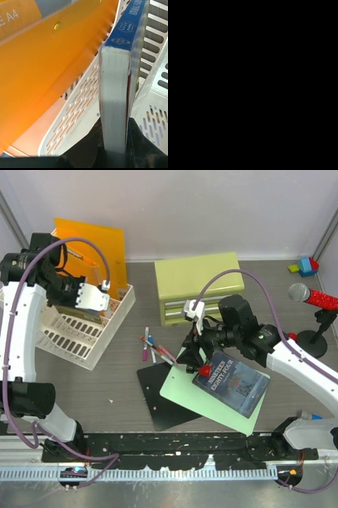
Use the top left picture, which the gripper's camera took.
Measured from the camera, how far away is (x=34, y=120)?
1.212 feet

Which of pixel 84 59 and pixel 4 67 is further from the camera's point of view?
pixel 84 59

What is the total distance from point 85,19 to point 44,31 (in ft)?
0.256

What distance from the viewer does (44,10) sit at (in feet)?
0.648

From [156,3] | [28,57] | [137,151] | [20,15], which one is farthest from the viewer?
[156,3]

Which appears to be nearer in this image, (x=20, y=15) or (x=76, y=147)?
(x=76, y=147)

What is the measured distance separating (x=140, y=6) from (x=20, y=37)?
0.105 metres

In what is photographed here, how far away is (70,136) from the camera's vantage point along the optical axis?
0.370 meters

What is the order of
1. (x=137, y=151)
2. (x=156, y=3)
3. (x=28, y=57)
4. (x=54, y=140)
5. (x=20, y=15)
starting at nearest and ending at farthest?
(x=137, y=151)
(x=20, y=15)
(x=28, y=57)
(x=54, y=140)
(x=156, y=3)

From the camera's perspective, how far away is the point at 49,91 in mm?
336

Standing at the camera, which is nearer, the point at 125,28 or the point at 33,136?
the point at 125,28

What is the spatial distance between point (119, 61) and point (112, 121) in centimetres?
2.5

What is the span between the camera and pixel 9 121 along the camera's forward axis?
11.42 inches

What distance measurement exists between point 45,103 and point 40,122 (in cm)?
3.8

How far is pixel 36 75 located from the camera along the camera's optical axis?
26.7 centimetres

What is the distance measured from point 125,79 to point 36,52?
164 millimetres

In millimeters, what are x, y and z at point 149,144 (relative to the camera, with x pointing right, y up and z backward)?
(28, -25, -90)

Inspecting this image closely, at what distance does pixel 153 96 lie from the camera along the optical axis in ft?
1.496

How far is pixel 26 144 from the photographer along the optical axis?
357 millimetres

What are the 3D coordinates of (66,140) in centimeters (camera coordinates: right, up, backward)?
(-2.7, -9.2, -36.3)

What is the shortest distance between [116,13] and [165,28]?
112mm

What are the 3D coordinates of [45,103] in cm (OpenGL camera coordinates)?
(-5.9, -3.0, -35.8)

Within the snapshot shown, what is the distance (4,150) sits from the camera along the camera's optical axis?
0.349 metres
